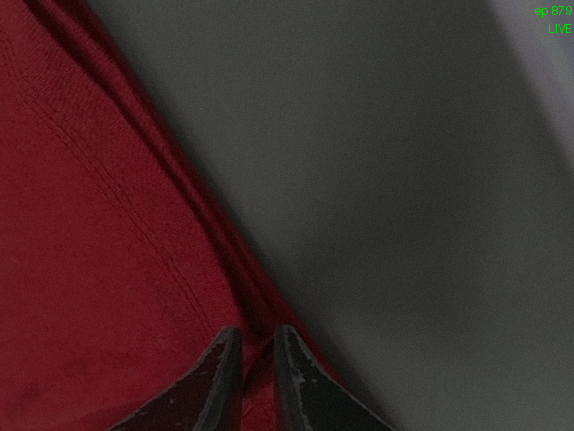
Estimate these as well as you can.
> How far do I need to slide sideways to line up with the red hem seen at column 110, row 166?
left: 4.3 cm
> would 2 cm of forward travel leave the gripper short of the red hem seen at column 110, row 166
yes
